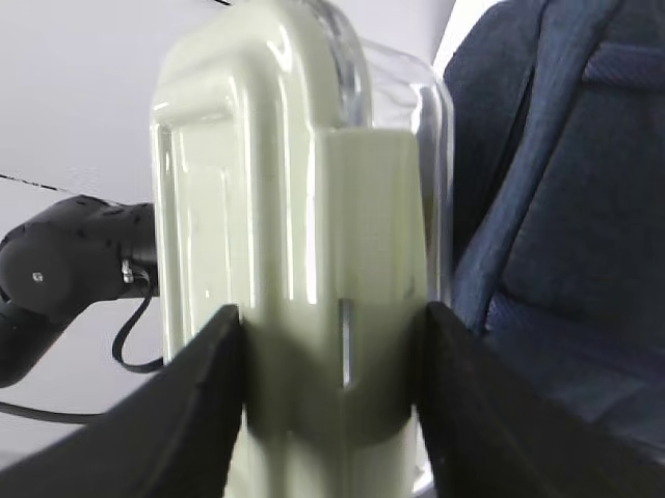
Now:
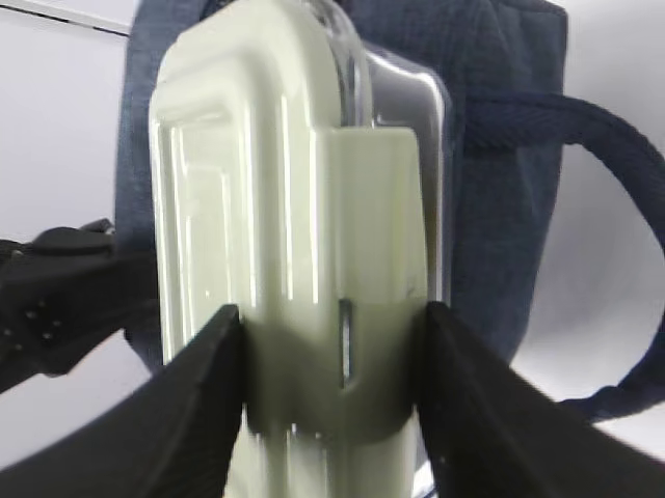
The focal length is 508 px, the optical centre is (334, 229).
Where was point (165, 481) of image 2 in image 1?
on the gripper
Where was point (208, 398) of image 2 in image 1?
on the gripper
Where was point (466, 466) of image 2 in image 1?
on the gripper
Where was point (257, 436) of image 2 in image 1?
moved
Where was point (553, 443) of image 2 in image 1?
on the gripper
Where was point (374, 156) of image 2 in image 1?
moved
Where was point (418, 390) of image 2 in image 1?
on the gripper
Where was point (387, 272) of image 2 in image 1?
moved
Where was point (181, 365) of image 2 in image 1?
on the gripper
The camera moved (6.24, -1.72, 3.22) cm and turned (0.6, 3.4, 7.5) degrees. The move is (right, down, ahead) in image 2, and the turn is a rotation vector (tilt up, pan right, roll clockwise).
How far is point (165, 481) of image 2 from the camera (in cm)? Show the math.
Match in image 1: it moves with the camera, so can't triangulate
Depth ≈ 6.1 cm
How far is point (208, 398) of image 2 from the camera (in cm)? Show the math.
Match in image 1: it moves with the camera, so can't triangulate
Depth ≈ 8.3 cm
